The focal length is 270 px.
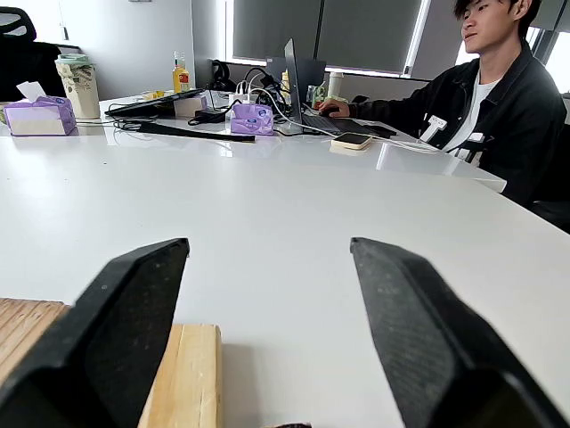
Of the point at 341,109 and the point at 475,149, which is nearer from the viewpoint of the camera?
the point at 475,149

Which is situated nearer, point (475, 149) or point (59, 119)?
point (59, 119)

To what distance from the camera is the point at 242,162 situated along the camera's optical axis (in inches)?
19.13

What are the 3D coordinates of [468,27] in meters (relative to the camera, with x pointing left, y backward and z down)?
(-0.555, -0.786, -0.594)

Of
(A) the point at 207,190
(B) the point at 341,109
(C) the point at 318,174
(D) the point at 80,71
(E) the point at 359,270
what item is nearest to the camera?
(E) the point at 359,270

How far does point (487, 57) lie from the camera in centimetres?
80.1

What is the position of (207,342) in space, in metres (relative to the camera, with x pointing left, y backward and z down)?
(0.037, -0.140, 0.058)

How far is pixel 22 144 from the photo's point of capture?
0.47 m

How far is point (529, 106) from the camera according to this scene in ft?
2.35

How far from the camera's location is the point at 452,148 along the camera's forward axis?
84.1cm

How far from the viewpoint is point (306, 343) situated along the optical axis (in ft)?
0.55

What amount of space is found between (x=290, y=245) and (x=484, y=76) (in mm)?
956

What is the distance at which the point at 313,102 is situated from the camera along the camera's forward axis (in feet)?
3.49

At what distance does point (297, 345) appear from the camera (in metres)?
0.17

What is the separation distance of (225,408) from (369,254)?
0.353 feet

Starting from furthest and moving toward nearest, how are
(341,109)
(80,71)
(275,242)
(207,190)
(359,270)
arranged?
1. (341,109)
2. (80,71)
3. (207,190)
4. (275,242)
5. (359,270)

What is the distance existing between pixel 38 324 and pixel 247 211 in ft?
0.71

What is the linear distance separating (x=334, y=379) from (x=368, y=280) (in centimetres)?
9.0

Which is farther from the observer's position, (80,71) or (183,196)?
(80,71)

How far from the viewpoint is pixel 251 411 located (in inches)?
5.21

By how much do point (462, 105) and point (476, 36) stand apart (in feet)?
0.61

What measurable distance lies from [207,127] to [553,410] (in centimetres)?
76.3

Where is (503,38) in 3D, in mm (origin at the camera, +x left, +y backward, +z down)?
(-643, -764, -548)
